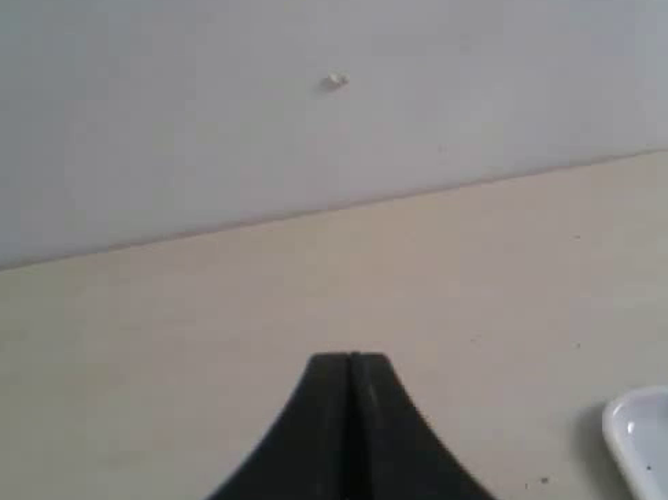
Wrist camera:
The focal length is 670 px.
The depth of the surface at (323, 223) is 62.6 cm.
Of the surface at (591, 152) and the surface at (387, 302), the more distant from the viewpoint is the surface at (591, 152).
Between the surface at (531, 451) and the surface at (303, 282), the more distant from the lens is the surface at (303, 282).
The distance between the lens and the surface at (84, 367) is 51.7 cm.
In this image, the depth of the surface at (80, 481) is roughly 44.0 cm.
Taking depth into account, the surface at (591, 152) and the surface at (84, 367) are 47.9 cm apart.
